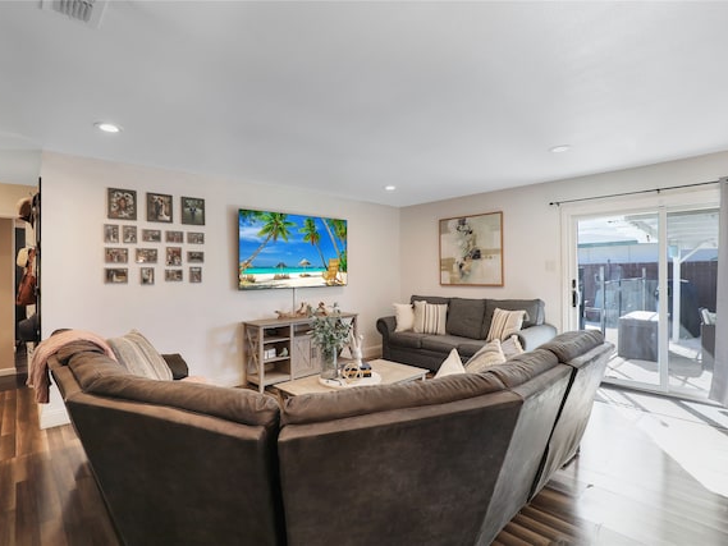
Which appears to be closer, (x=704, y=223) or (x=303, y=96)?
(x=303, y=96)

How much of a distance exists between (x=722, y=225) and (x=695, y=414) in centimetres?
169

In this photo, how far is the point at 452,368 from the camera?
205cm

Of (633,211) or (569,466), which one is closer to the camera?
(569,466)

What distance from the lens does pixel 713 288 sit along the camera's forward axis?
3.70m

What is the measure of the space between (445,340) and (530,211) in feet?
6.37

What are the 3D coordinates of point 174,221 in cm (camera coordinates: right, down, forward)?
(-196, -53, 377)

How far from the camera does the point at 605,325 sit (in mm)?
4384

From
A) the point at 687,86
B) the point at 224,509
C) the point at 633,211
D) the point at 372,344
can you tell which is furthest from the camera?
the point at 372,344

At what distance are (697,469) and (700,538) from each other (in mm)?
818

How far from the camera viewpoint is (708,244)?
3.73 m

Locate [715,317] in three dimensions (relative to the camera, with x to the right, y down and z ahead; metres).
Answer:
(3.27, 0.42, 3.62)

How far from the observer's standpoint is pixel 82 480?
7.38 ft

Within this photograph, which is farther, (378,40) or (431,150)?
(431,150)

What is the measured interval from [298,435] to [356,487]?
275 mm

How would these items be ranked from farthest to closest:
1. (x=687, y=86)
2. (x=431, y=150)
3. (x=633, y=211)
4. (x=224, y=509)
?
(x=633, y=211), (x=431, y=150), (x=687, y=86), (x=224, y=509)

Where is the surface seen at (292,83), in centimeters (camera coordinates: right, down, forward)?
(-41, -107, 208)

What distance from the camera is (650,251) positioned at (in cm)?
404

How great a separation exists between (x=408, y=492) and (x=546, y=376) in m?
0.77

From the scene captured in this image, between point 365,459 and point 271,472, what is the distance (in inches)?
11.1

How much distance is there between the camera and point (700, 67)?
202cm

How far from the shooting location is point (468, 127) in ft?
9.10

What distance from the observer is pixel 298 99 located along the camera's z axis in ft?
7.44
